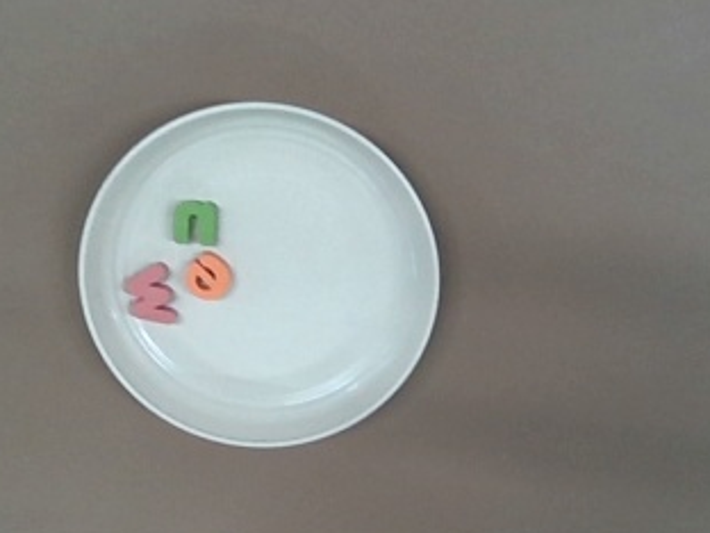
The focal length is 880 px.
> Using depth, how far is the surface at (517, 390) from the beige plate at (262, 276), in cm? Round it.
17cm
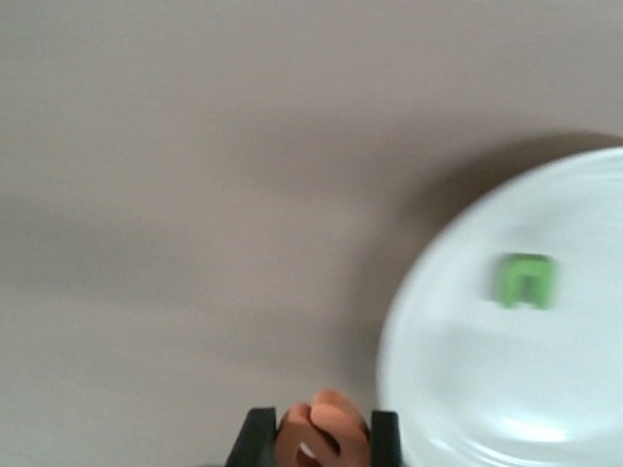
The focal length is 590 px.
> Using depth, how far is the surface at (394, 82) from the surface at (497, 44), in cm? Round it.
4cm
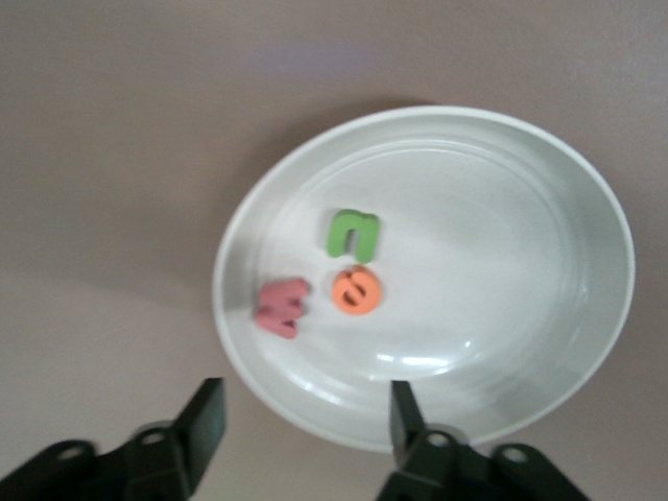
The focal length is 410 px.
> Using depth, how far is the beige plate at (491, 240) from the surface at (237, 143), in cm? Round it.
13cm
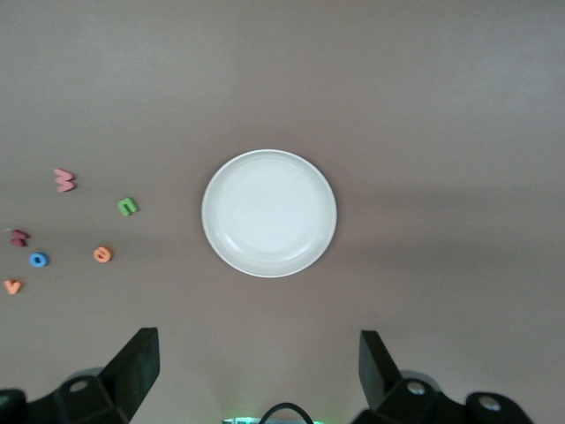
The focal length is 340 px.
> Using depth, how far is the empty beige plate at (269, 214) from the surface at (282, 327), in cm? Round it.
21cm
